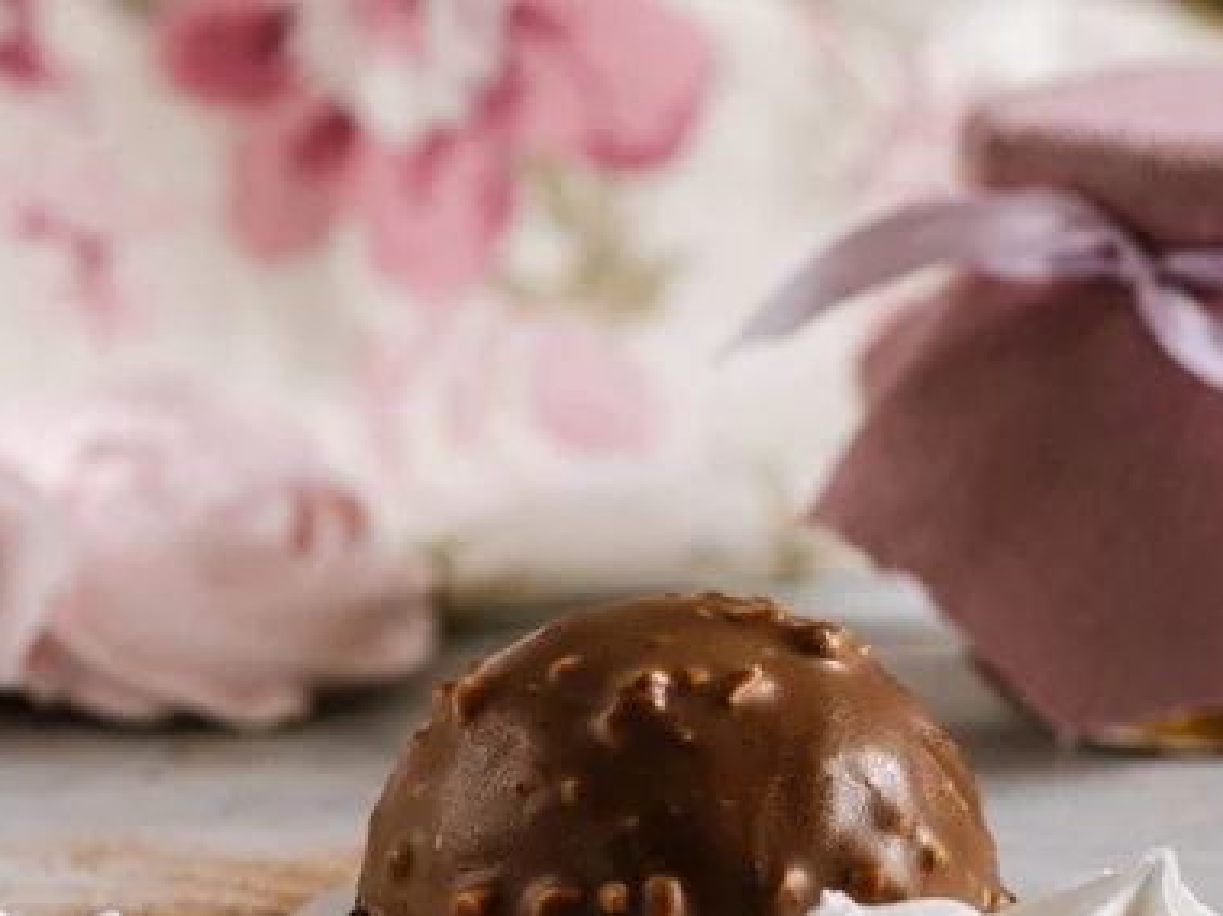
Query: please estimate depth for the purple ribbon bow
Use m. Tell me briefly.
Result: It's about 0.568 metres away.
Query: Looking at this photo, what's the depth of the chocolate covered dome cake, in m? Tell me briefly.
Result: That's 0.467 metres.
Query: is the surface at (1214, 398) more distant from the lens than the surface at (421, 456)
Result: no
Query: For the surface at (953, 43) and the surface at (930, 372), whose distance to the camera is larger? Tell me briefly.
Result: The surface at (953, 43) sits farther back.
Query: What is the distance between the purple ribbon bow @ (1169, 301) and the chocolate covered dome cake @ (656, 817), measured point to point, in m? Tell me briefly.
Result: Approximately 0.134 metres.
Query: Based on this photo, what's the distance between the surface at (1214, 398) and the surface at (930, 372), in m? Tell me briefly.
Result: Around 0.039 metres.
